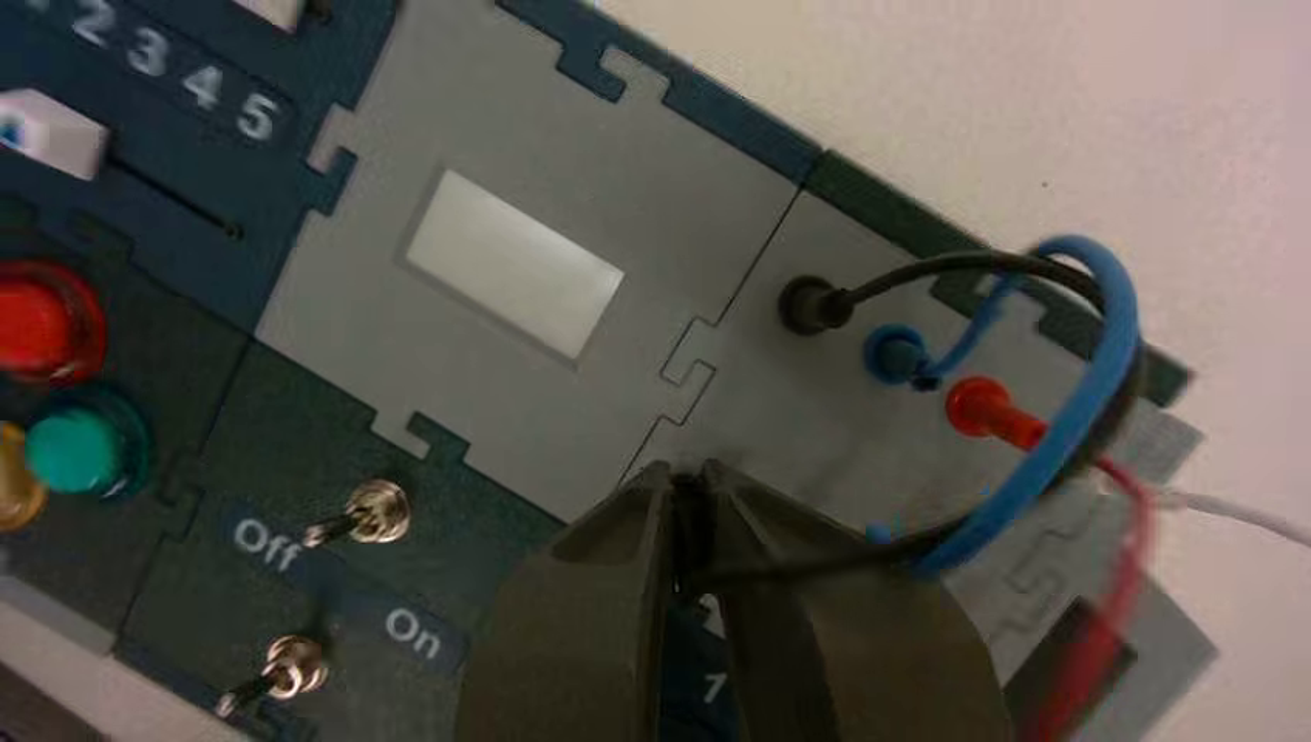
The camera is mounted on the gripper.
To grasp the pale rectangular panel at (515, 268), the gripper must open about 25 millimeters.
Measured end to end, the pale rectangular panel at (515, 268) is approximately 49 millimeters.
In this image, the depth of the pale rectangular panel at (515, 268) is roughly 158 millimeters.
